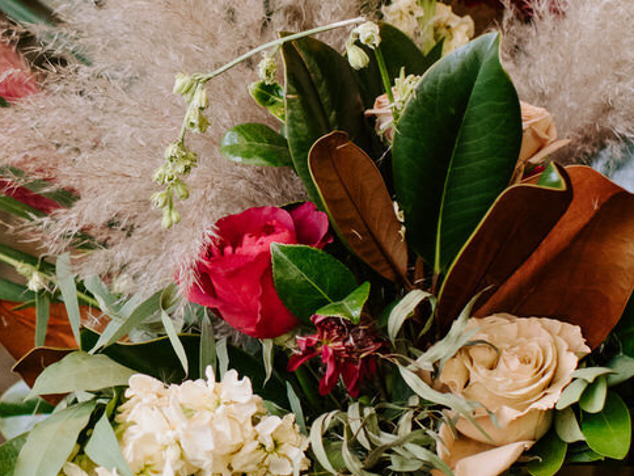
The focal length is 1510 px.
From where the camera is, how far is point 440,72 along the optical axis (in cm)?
80

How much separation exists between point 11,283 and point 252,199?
0.17m

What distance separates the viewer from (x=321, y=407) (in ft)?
2.83

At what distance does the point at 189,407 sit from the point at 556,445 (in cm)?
20

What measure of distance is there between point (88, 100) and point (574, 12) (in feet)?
0.93

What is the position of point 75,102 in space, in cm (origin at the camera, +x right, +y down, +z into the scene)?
(-14, -8, 86)

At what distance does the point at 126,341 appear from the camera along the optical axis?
2.84 ft

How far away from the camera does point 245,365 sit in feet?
2.88

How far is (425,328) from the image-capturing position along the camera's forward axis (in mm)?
848

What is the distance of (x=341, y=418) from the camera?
2.68 feet

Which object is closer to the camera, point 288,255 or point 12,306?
point 288,255

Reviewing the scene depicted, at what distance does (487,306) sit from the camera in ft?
2.75

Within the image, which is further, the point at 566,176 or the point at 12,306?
the point at 12,306

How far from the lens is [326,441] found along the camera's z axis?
83cm

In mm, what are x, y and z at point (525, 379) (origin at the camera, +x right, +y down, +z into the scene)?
(107, 73, 809)

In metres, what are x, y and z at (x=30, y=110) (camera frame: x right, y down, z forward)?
(-0.16, -0.07, 0.86)

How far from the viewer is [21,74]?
0.89 m

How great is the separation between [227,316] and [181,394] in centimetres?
5

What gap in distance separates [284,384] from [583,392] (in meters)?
0.17

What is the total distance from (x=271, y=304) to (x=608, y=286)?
0.18m
